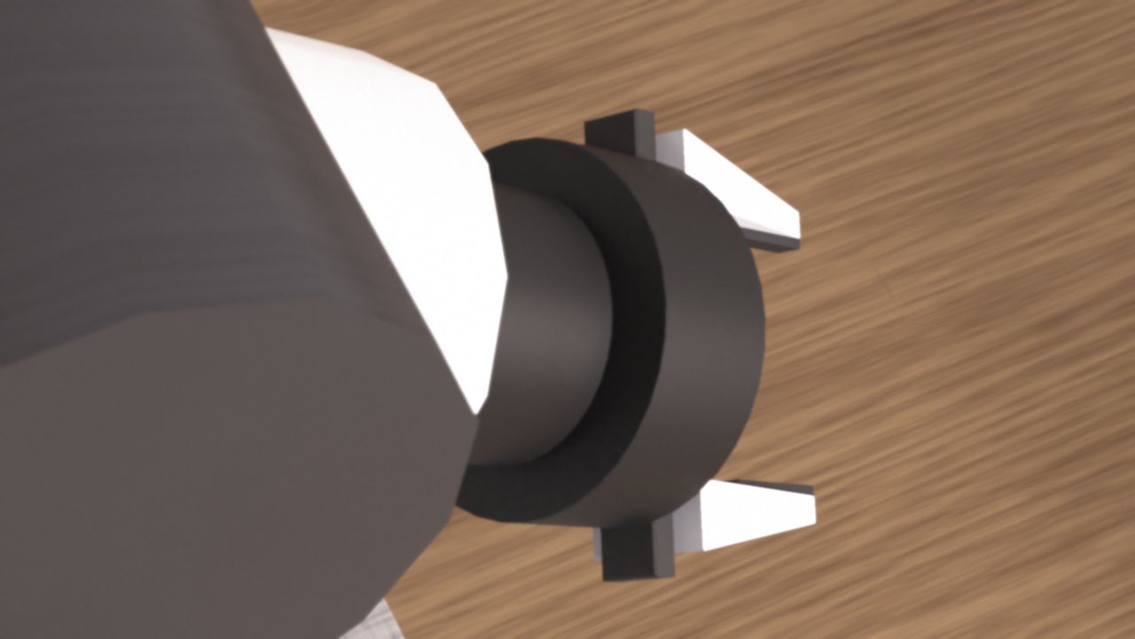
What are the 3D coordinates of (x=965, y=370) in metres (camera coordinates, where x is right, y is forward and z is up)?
(0.307, 1.936, -0.039)

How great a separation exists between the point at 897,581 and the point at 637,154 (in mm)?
1389

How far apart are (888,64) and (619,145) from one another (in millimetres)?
1660

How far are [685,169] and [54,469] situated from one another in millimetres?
191

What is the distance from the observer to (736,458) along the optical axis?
6.193ft

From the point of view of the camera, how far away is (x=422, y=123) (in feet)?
1.287

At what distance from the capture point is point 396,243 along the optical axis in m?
0.374

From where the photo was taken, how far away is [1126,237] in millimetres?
2011

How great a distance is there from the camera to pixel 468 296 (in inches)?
15.18

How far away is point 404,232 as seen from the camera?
0.377 metres

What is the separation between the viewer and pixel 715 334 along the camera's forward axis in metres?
0.441

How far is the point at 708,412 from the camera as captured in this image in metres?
0.444

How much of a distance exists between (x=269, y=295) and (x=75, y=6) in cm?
5.2

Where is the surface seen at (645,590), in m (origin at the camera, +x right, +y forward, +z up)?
(0.056, 1.823, -0.197)

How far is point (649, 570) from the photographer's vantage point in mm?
465

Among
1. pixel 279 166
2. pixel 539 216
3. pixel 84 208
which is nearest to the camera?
pixel 84 208

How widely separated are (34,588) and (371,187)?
8.1 centimetres

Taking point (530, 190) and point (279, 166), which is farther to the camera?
point (530, 190)

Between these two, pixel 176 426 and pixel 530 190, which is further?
pixel 530 190

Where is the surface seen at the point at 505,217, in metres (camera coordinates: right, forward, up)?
(-0.010, 0.425, 0.017)

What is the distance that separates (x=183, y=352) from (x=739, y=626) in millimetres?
1527

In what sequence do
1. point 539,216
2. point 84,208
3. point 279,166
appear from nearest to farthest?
point 84,208, point 279,166, point 539,216

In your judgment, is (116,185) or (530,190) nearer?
(116,185)
